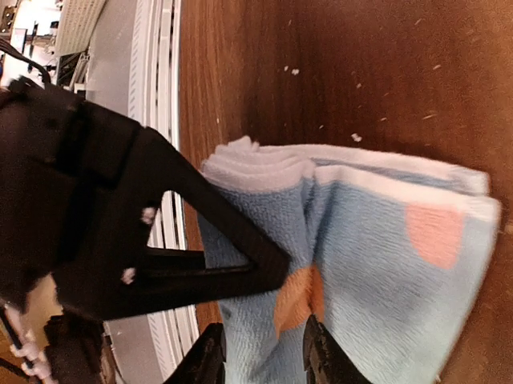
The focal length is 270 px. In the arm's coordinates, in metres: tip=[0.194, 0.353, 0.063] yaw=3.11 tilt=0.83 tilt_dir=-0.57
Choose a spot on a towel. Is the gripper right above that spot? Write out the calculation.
Towel: pixel (387, 234)
Spot straight below the gripper: (322, 301)
Gap right in the image ≈ 0.030 m
Gap up in the image ≈ 0.035 m
Image right, in the arm's axes = (cos(yaw), sin(yaw)) = (cos(3.11), sin(3.11)) = (-1.000, 0.032)
Image up, in the arm's axes = (-sin(yaw), cos(yaw)) = (-0.032, -1.000)
Move = gap right × image right + gap up × image up = 0.030 × (-1.000, 0.032) + 0.035 × (-0.032, -1.000) = (-0.031, -0.034) m
Goal = tip + move = (0.194, 0.353) + (-0.031, -0.034) = (0.163, 0.319) m
Distance to move = √((-0.031)² + (-0.034)²) = 0.046 m
Lined up (within 0.02 m)? 0.046 ≥ 0.02, so no
